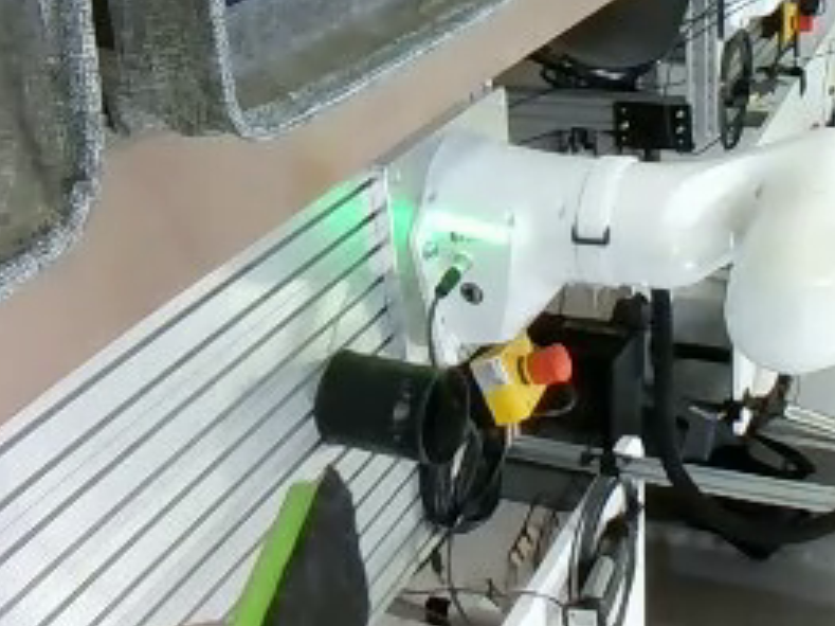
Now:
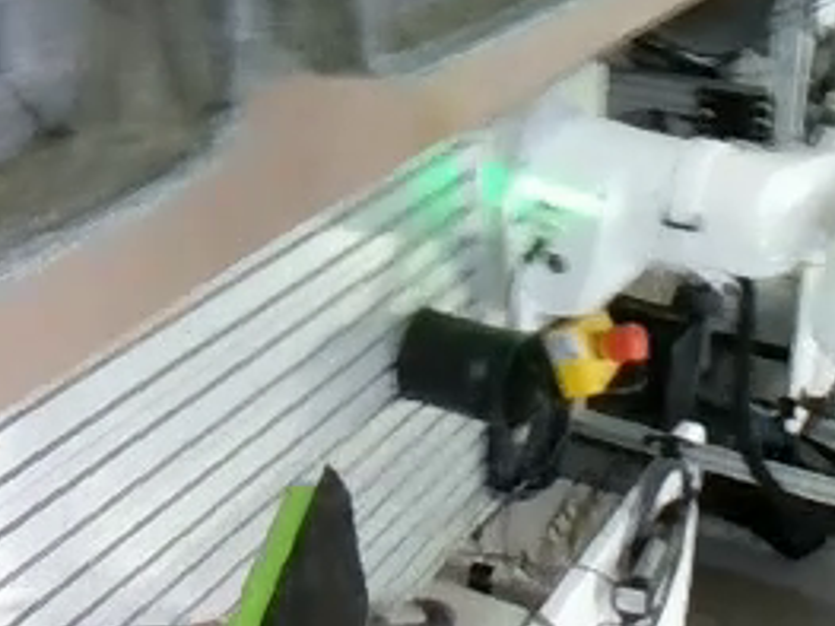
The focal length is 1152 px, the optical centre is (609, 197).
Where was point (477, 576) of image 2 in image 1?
[433, 610]
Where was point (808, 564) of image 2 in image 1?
[773, 562]
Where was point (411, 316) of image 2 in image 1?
[328, 360]
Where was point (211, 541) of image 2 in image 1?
[144, 609]
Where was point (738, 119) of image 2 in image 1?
[659, 129]
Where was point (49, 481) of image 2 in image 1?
out of view
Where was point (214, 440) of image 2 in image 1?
[142, 502]
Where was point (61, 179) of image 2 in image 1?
out of view
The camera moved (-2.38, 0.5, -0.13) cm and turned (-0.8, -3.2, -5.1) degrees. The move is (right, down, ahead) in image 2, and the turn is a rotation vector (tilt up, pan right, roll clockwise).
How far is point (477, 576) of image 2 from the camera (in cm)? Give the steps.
Same point in image 1: (433, 610)
Lens distortion: too large to triangulate
Depth ≈ 107.2 cm
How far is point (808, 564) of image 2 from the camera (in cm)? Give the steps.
Same point in image 1: (773, 562)
Lens distortion: too large to triangulate
Depth ≈ 395.8 cm
